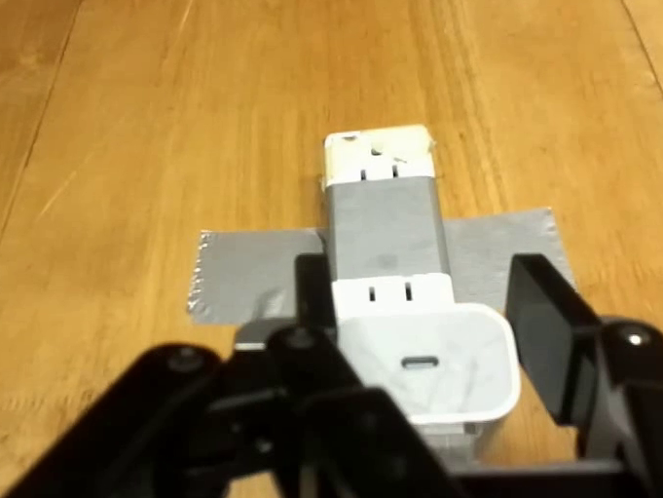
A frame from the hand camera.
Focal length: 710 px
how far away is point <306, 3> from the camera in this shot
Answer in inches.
Its depth is about 16.6 inches.
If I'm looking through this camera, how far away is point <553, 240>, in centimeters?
Maybe 29.6 centimeters.
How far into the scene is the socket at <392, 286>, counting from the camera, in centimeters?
I'd estimate 25.7 centimeters.
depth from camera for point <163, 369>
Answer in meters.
Depth: 0.114 meters.
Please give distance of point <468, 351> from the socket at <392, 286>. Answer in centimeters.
The distance is about 9.2 centimeters.
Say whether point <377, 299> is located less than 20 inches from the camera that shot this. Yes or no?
Yes.
